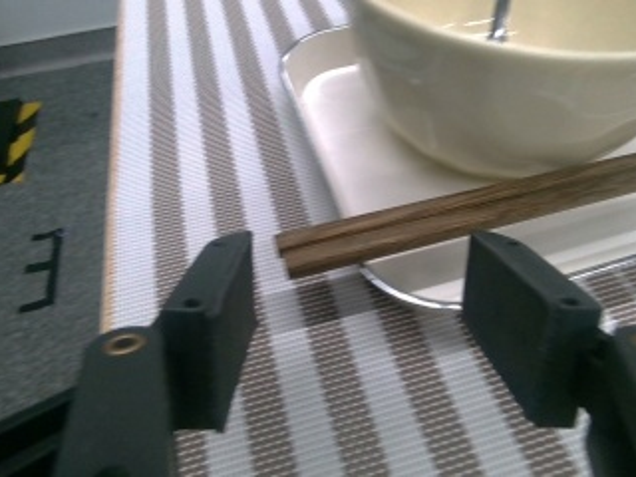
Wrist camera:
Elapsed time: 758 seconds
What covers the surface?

A striped woven cloth or mat

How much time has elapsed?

758 seconds

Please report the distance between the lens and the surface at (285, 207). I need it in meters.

0.168 m

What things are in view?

Cream bowl, white tray, brown wooden sticks, gripper fingers

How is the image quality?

Slightly soft and grainy, evenly lit

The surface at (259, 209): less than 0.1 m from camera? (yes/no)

no

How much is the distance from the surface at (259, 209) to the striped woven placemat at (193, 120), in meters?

0.066 m

